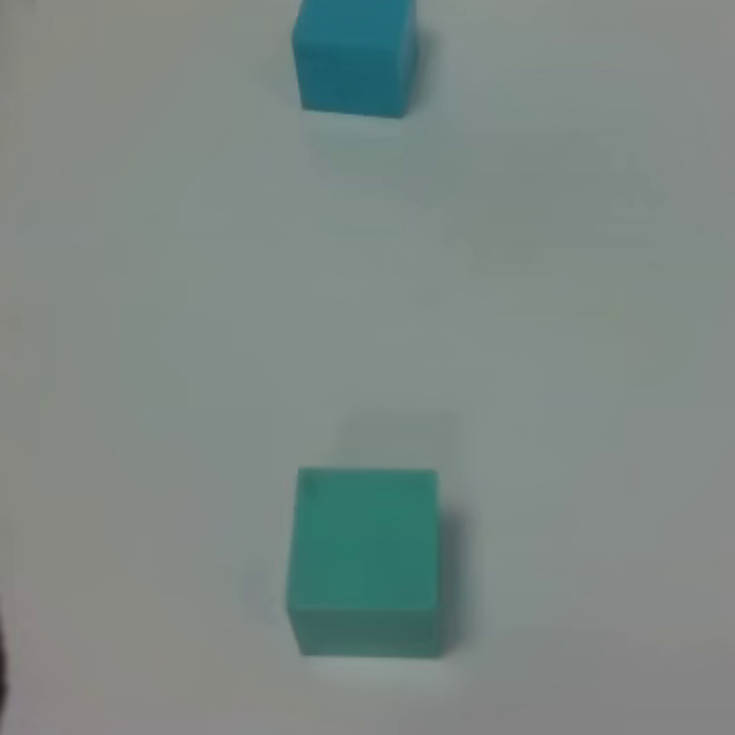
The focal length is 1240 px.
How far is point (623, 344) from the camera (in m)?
0.394
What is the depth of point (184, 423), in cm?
37.7
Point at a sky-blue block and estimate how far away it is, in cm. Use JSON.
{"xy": [358, 39], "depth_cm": 42.6}
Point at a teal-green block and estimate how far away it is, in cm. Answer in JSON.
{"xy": [364, 560], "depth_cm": 31.3}
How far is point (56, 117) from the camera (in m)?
0.455
